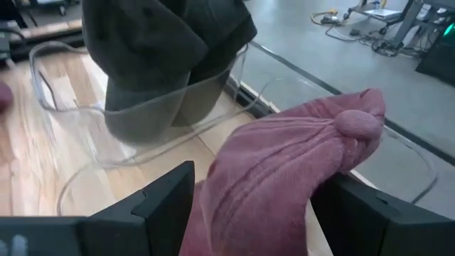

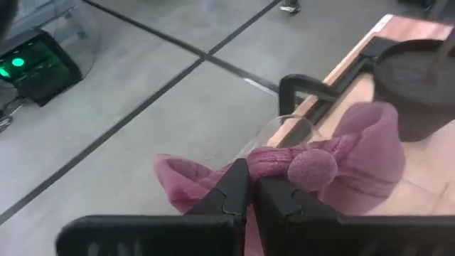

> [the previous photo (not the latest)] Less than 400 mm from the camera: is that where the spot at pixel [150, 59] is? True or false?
true
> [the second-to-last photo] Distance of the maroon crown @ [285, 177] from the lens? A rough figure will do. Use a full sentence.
The distance from the camera to the maroon crown @ [285, 177] is 85 mm.
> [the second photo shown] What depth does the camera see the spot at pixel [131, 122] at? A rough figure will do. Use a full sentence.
The estimated depth of the spot at pixel [131, 122] from the camera is 1702 mm.
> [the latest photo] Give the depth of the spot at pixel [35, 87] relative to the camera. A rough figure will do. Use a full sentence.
The distance from the camera to the spot at pixel [35, 87] is 1987 mm.
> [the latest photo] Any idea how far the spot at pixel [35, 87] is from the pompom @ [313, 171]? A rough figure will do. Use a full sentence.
The direct distance between the spot at pixel [35, 87] and the pompom @ [313, 171] works out to 2594 mm.
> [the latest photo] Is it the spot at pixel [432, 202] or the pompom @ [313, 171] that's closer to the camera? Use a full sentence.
Checking the spot at pixel [432, 202] against the pompom @ [313, 171], the one with less depth is the pompom @ [313, 171].
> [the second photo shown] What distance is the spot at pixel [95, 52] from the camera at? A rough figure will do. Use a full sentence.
The estimated depth of the spot at pixel [95, 52] from the camera is 2457 mm.
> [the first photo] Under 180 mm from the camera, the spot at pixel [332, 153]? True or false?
true
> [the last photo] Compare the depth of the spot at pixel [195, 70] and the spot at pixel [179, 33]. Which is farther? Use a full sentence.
Depth comparison of the spot at pixel [195, 70] and the spot at pixel [179, 33]: the farther is the spot at pixel [179, 33].
